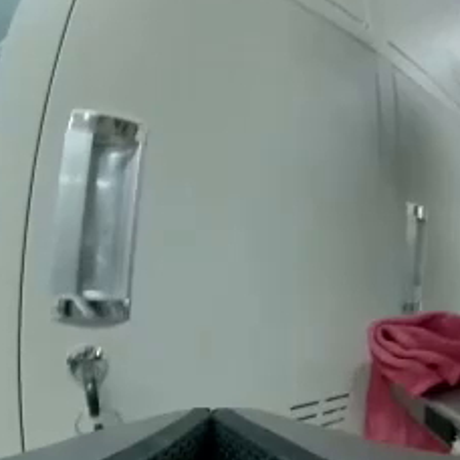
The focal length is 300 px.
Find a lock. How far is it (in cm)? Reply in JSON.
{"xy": [85, 378], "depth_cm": 14.7}
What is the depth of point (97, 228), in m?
0.150
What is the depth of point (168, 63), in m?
0.162
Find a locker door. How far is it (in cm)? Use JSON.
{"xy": [237, 132], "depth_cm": 18.2}
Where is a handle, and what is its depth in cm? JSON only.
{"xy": [97, 216], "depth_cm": 15.0}
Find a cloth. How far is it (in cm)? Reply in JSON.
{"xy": [422, 374], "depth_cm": 16.2}
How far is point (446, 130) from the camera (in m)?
0.306
